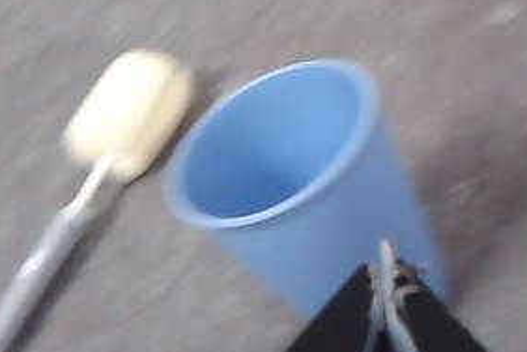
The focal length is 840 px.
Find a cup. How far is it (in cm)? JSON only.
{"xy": [288, 171], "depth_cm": 35.7}
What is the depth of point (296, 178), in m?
0.360
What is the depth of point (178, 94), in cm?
52.3
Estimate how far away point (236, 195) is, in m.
0.337
